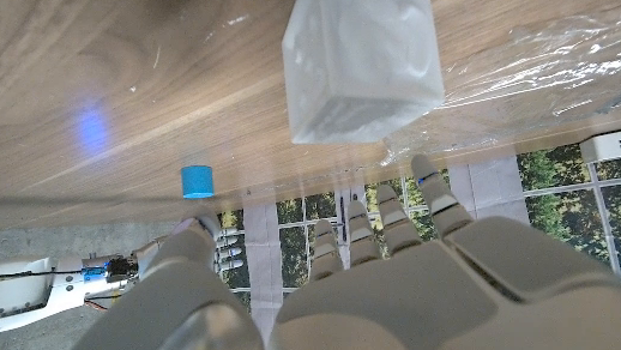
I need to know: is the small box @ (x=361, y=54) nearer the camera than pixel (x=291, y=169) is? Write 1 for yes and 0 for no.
1
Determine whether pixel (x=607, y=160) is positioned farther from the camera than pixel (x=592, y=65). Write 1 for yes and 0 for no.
1
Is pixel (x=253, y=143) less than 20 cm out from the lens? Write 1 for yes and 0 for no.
0
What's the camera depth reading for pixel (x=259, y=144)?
31.2 cm from the camera.
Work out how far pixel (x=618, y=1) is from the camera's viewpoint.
About 14.6 cm.
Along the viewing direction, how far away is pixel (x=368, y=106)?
10.7 cm or so.
